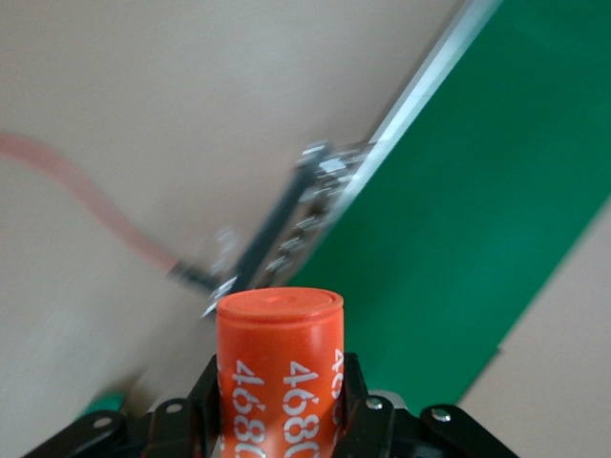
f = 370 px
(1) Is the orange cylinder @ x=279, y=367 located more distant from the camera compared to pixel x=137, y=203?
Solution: nope
